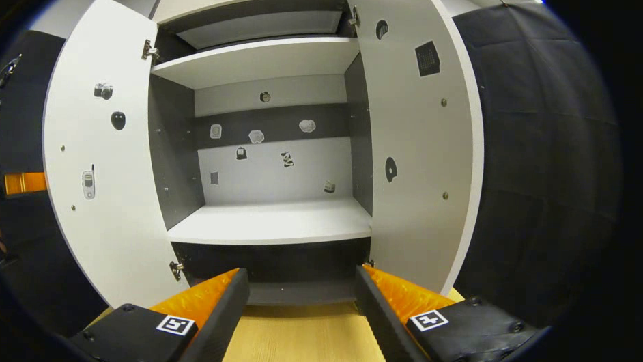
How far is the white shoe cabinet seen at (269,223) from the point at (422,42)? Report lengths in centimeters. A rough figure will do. 44 cm.
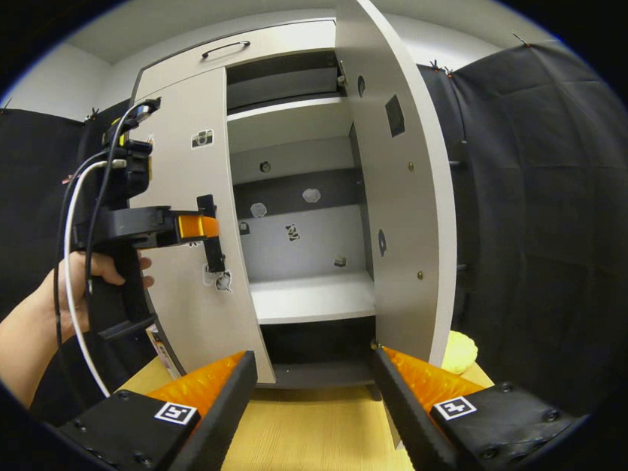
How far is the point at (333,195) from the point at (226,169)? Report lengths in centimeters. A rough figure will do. 31 cm.
